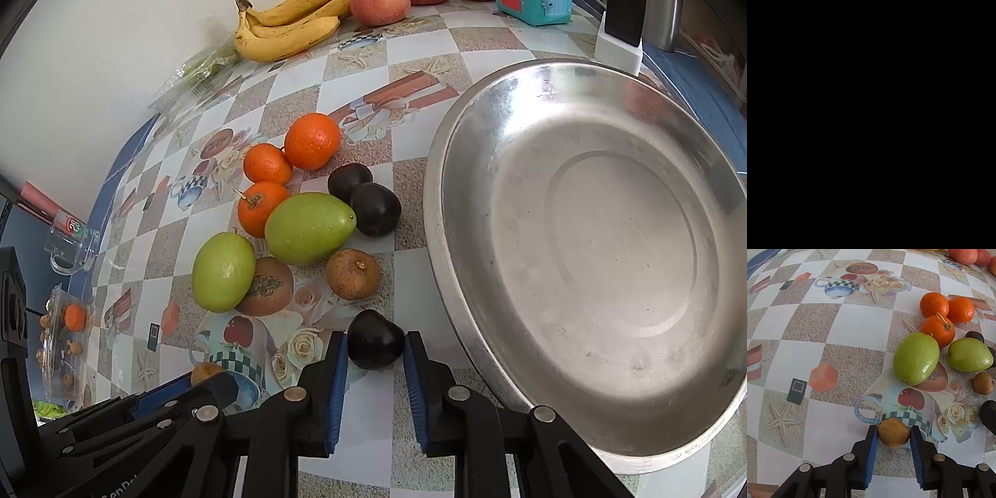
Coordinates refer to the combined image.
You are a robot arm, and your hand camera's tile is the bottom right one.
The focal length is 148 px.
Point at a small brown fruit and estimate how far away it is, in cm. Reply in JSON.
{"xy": [894, 432], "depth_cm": 11.1}
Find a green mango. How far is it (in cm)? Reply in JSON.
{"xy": [915, 358], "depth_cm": 11.5}
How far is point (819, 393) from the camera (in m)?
0.129
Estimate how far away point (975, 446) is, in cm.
14.1
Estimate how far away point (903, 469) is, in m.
0.126
